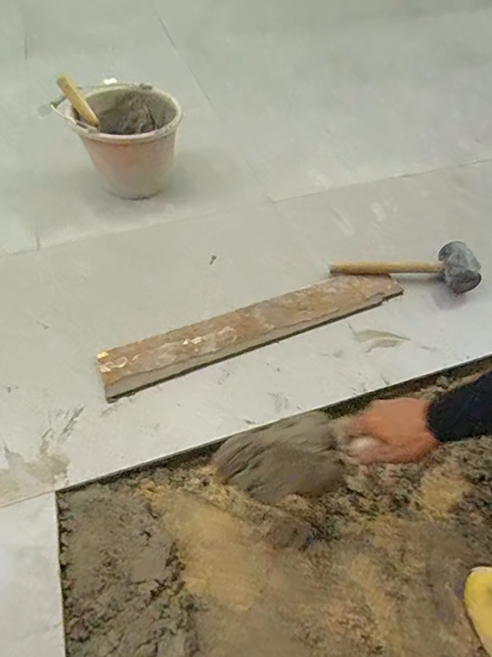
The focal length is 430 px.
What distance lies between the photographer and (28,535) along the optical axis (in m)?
0.64

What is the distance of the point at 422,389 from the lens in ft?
2.70

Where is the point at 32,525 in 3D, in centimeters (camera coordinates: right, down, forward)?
(-31.9, 29.4, 64.9)

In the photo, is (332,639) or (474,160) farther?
(474,160)

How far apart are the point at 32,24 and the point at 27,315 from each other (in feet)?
5.19

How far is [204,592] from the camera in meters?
0.63

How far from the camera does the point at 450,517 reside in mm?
691

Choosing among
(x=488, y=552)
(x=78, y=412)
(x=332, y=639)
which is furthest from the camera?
(x=78, y=412)

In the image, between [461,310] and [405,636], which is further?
[461,310]

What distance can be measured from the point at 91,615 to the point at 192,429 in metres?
0.29

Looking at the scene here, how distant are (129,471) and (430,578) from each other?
0.49m

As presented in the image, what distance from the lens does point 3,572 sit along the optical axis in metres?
0.61

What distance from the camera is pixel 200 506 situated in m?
0.70

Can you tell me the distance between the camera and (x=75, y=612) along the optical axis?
23.28 inches

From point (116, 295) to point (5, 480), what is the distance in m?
0.43

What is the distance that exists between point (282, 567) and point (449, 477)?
31.7cm

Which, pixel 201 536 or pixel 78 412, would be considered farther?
pixel 78 412

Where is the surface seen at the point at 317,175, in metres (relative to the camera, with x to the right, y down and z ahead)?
(0.226, -0.482, 1.373)

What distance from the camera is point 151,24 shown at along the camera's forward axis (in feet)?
5.99

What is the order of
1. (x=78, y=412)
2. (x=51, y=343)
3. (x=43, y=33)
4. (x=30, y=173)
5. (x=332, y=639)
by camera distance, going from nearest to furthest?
1. (x=332, y=639)
2. (x=78, y=412)
3. (x=51, y=343)
4. (x=30, y=173)
5. (x=43, y=33)

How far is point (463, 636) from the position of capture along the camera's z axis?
0.60 meters

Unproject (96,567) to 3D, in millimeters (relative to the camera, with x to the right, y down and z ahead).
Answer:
(-217, 345, 629)

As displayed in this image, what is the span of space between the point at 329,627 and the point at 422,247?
86.2 cm
